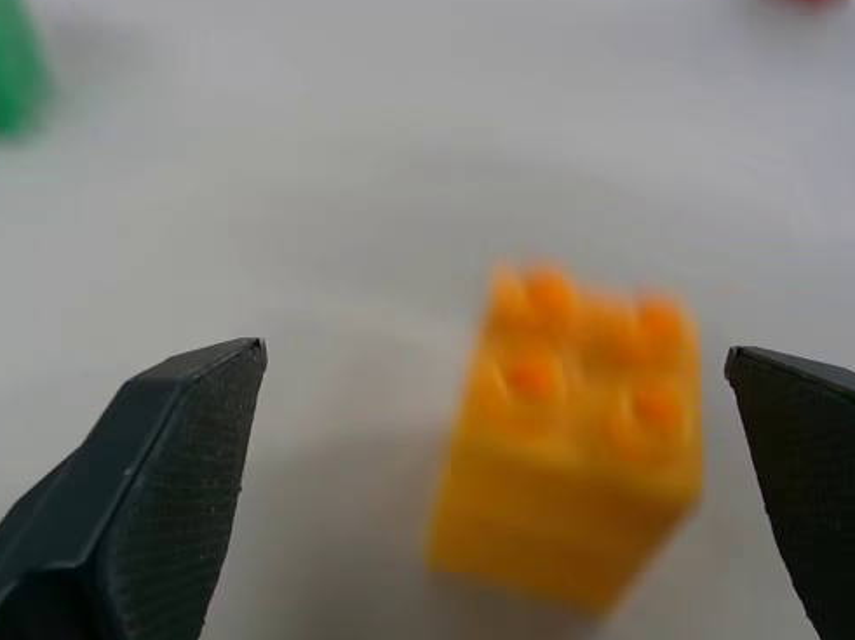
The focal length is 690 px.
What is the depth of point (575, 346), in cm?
9.9
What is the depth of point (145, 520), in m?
0.06
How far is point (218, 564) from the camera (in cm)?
8.0
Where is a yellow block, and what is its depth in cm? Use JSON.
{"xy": [573, 470], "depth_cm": 8.8}
